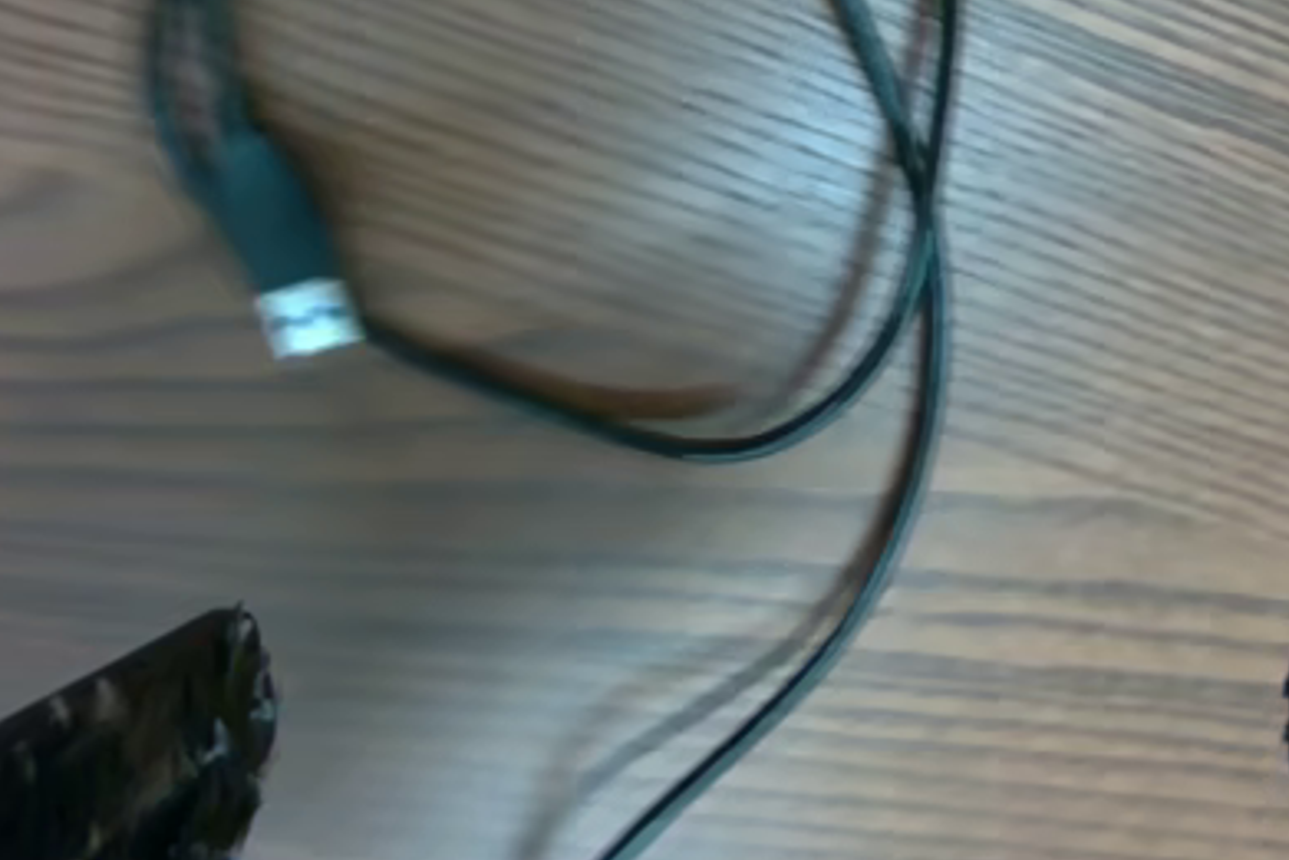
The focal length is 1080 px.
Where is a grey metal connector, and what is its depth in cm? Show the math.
Location: (308, 311)
Edge pixels: (268, 332), (349, 305)
Size in pixels = sqrt((349 - 268)^2 + (332 - 305)^2) = 85 px
Physical size ≈ 1.6 cm
Depth = focal length * physical size / size in pixels = 1080 * 1.6 / 85 = 20.3 cm
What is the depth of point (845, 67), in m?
0.214
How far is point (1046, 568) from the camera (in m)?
0.237
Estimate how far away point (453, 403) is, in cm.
21.0
